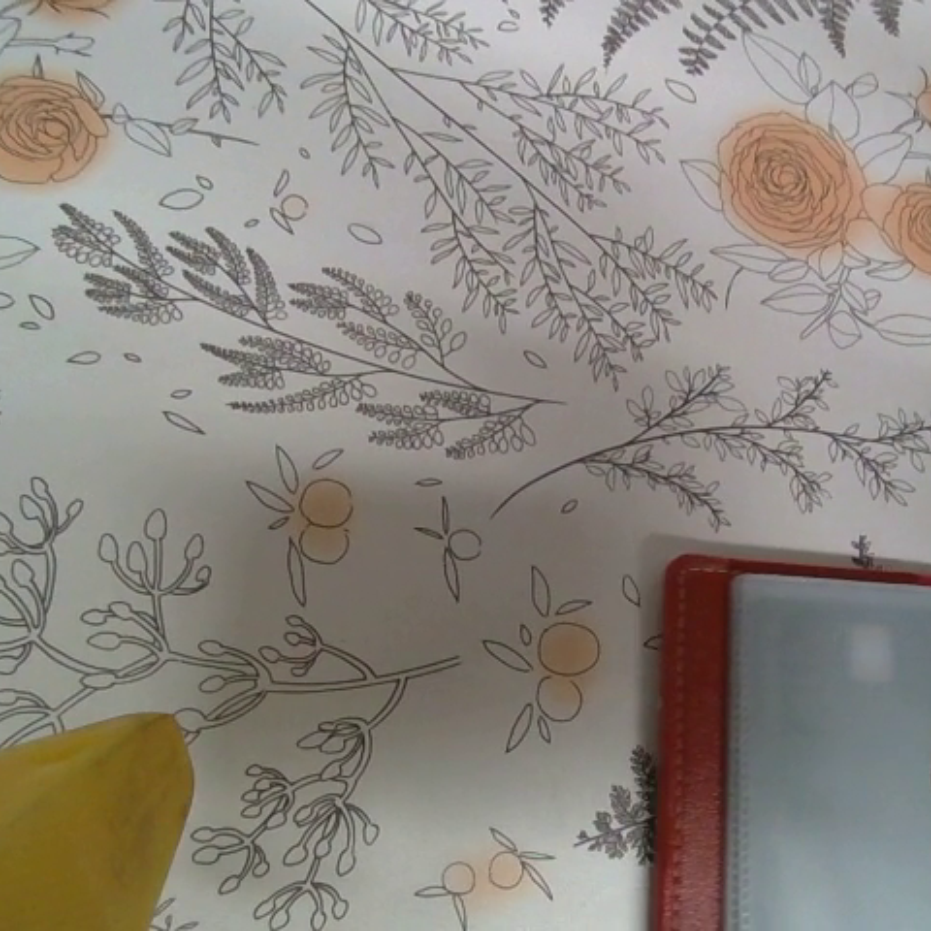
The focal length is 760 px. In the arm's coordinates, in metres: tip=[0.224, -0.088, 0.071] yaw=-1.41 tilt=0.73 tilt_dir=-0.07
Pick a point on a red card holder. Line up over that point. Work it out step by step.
Red card holder: at (689, 829)
Going straight down, the gripper lands at: (500, 713)
Offset right in the image ≈ 0.038 m
Offset up in the image ≈ -0.023 m
Image right, in the arm's axes = (cos(yaw), sin(yaw)) = (cos(-1.41), sin(-1.41)) = (0.160, -0.987)
Image up, in the arm's axes = (-sin(yaw), cos(yaw)) = (0.987, 0.160)
Move = offset right × image right + offset up × image up = 0.038 × (0.160, -0.987) + (-0.023) × (0.987, 0.160) = (-0.017, -0.041) m
Target = tip + move = (0.224, -0.088) + (-0.017, -0.041) = (0.207, -0.129) m
Distance to move = √((-0.017)² + (-0.041)²) = 0.044 m
Lined up to begin with (within 0.02 m)? 0.044 ≥ 0.02, so no
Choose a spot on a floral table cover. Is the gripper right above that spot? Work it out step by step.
Floral table cover: at (361, 328)
Going straight down, the gripper lands at: (500, 713)
Offset right in the image ≈ -0.031 m
Offset up in the image ≈ 0.080 m
Image right, in the arm's axes = (cos(yaw), sin(yaw)) = (cos(-1.41), sin(-1.41)) = (0.160, -0.987)
Image up, in the arm's axes = (-sin(yaw), cos(yaw)) = (0.987, 0.160)
Move = offset right × image right + offset up × image up = -0.031 × (0.160, -0.987) + 0.080 × (0.987, 0.160) = (0.074, 0.043) m
Target = tip + move = (0.224, -0.088) + (0.074, 0.043) = (0.298, -0.045) m
Distance to move = √(0.074² + 0.043²) = 0.086 m
Lined up (within 0.02 m)? 0.086 ≥ 0.02, so no
